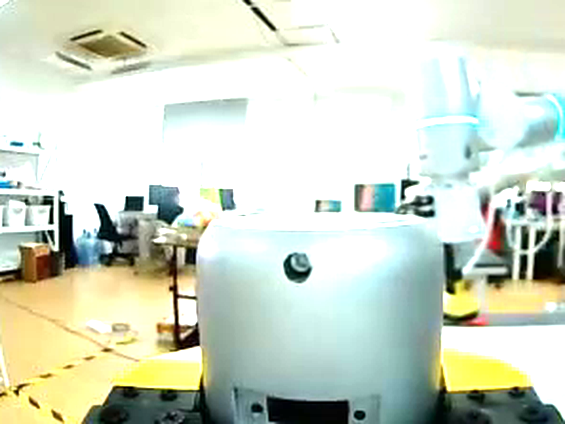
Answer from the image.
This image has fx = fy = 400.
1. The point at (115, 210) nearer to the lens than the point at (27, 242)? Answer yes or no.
no
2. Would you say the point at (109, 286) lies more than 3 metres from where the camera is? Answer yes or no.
yes
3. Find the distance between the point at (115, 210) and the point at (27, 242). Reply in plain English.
Straight-line distance, the point at (115, 210) to the point at (27, 242): 1.69 metres.
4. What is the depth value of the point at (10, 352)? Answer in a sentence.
In camera coordinates, the point at (10, 352) has a depth of 2.02 metres.
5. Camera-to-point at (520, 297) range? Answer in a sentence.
The camera sees the point at (520, 297) at a depth of 3.43 metres.
